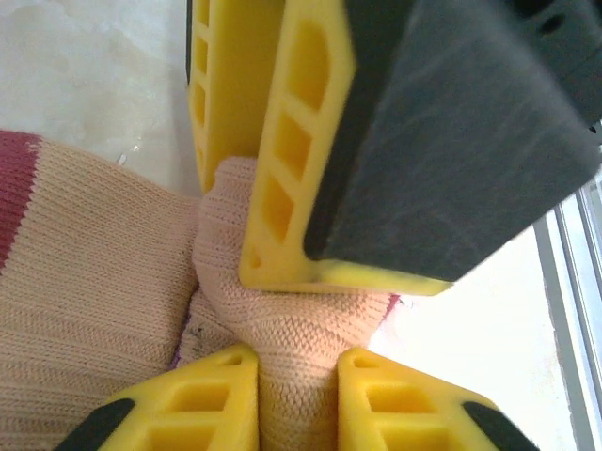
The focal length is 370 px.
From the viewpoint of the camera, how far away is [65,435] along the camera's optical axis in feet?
0.29

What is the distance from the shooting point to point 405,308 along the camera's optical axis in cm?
15.1

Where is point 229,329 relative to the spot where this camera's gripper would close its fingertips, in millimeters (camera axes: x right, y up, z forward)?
(-16, 11, -9)

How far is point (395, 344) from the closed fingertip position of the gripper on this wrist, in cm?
6.4

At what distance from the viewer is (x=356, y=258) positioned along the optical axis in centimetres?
5.0

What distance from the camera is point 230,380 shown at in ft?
0.23

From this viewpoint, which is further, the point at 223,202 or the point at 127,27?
the point at 127,27

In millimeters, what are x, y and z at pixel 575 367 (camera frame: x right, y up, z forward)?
(148, -73, 193)

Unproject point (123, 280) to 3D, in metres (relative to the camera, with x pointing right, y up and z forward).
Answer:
(-0.047, -0.014, 0.101)

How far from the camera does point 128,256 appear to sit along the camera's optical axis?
102 mm

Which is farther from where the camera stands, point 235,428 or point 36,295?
point 36,295

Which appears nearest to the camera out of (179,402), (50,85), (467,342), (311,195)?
(311,195)

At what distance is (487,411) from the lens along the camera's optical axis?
61mm

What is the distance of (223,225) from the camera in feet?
0.28

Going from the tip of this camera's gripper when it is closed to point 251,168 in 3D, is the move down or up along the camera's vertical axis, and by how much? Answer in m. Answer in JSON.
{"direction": "up", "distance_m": 0.049}

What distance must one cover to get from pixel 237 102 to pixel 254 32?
0.02 meters

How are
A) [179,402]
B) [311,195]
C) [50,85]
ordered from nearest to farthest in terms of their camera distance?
[311,195] → [179,402] → [50,85]

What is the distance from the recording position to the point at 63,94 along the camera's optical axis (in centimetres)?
11.2

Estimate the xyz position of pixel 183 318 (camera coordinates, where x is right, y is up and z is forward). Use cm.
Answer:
(-3.1, -2.5, 10.4)

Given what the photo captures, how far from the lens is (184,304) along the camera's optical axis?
0.345ft

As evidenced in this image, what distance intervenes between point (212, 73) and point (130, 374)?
7.8 cm

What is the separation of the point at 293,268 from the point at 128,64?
0.11 metres

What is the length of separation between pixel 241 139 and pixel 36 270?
0.06 meters

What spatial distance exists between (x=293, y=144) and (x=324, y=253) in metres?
0.02

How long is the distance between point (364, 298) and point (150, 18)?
0.13m

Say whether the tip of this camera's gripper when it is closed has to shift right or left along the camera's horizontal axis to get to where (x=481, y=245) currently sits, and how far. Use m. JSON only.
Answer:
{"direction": "right", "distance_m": 0.031}

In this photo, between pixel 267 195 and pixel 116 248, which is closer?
pixel 267 195
